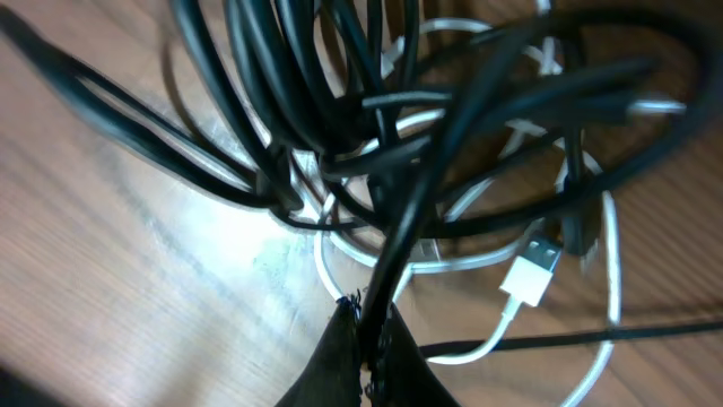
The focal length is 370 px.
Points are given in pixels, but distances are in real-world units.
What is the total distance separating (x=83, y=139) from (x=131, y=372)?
0.399ft

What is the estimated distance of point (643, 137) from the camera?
0.127 m

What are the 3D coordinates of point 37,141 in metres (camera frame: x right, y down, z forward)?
(-0.138, -0.026, 0.156)

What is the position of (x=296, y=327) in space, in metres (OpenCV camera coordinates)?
(-0.028, 0.058, 0.169)

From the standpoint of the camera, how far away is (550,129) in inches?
5.02

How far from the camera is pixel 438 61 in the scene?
128mm

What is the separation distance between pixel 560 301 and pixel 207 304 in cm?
15.5

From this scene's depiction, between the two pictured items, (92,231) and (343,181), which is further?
(92,231)

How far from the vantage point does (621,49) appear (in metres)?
0.119

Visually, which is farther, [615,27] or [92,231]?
[92,231]

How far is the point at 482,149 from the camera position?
0.446 feet

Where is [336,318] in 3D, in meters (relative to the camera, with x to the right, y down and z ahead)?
(-0.005, 0.026, 0.083)

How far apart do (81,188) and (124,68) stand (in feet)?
0.192

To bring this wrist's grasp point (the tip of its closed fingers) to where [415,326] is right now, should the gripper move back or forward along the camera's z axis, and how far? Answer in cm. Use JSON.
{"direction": "forward", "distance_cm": 6.6}

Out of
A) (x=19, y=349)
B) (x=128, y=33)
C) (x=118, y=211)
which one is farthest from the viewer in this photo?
(x=19, y=349)

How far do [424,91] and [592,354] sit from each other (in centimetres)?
13.2

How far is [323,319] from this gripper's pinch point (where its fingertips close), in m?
0.075

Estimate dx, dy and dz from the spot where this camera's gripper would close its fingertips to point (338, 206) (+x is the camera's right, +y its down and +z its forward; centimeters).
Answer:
(-0.8, -3.3, 5.3)

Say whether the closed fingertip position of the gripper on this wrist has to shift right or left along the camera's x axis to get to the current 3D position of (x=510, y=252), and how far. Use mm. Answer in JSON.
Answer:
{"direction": "right", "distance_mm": 61}

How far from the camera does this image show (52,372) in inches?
7.80

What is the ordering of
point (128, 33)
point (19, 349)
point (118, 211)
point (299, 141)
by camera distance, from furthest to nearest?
point (19, 349) > point (118, 211) > point (128, 33) > point (299, 141)

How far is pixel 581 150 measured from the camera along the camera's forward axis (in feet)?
0.408

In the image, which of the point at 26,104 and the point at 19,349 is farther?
the point at 19,349

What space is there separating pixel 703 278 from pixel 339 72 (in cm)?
15.8

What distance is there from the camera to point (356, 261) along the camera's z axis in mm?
155

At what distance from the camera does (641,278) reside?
0.142 meters
